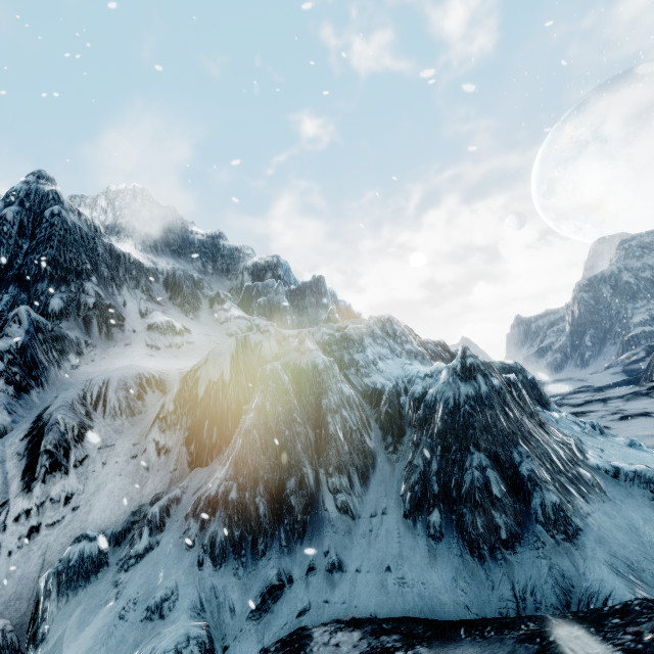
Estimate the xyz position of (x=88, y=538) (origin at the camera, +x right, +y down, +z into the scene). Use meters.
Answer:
(-3.88, 3.43, 5.31)

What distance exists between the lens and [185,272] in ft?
81.4

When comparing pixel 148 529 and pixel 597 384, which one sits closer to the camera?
pixel 148 529

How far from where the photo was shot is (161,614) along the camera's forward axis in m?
4.12

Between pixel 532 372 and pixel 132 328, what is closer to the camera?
pixel 132 328

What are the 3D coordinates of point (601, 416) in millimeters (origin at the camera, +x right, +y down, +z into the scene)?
(12769, 4161, 15219)

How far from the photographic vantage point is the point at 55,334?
1170 centimetres

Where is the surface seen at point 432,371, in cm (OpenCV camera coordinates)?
(232, 97, 717)

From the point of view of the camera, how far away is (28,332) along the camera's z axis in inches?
392

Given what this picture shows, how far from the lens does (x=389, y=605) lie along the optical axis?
3.83 metres

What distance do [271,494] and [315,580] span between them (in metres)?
1.46

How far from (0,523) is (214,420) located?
141 inches

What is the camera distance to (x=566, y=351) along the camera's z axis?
7269cm

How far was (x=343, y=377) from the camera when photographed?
7.83 metres

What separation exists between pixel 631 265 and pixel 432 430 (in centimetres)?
9248

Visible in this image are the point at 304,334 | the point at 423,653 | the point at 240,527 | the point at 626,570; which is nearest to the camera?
the point at 423,653

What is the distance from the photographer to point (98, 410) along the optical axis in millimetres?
7930

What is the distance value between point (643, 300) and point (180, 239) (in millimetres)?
80941

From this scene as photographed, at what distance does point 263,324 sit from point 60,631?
59.4ft

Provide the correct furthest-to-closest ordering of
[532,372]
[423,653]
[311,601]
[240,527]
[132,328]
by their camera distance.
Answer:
[532,372], [132,328], [240,527], [311,601], [423,653]

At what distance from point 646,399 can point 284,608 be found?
24.3m

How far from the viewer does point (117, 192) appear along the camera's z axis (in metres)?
32.9

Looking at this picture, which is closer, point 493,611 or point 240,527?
point 493,611
